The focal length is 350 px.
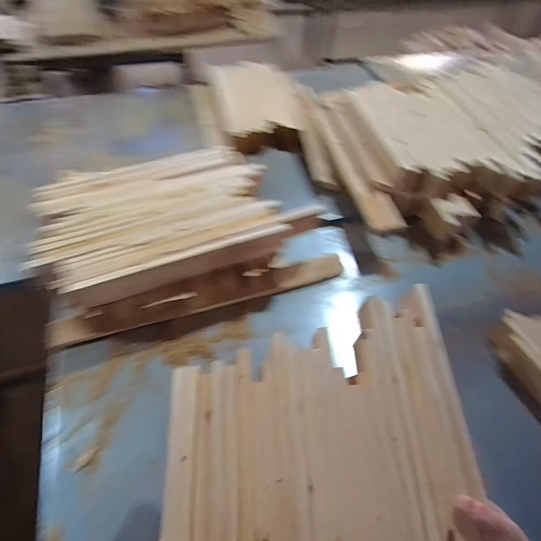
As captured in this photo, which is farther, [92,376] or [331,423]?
[92,376]

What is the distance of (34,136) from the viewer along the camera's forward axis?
1.24 metres

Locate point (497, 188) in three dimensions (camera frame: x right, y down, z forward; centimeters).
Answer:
(69.0, -25.0, 105.1)

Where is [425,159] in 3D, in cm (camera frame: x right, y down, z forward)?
(52.5, -37.7, 117.0)

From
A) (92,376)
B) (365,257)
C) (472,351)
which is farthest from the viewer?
(365,257)

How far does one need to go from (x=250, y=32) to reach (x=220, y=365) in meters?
1.82

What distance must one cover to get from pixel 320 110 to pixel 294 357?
988 millimetres

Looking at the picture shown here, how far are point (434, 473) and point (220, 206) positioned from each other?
26.76 inches

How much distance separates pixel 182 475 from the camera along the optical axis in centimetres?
45.7

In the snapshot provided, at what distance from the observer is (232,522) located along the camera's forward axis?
438 mm

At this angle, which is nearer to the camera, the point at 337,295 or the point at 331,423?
the point at 331,423

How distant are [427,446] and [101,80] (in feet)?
7.14

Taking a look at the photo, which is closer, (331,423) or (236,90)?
(331,423)

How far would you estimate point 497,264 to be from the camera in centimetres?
98.0

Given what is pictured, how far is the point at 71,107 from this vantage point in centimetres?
129.7

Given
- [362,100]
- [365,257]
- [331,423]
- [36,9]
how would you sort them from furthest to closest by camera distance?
[36,9] → [362,100] → [365,257] → [331,423]

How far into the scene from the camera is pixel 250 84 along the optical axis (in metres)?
1.34

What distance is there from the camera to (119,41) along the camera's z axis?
178.3cm

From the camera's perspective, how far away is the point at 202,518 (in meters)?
0.44

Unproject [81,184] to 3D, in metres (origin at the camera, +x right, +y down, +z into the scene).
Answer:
(-0.467, -0.212, 0.854)

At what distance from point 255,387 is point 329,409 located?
0.375ft

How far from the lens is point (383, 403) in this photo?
20.39 inches

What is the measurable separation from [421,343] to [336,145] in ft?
2.51
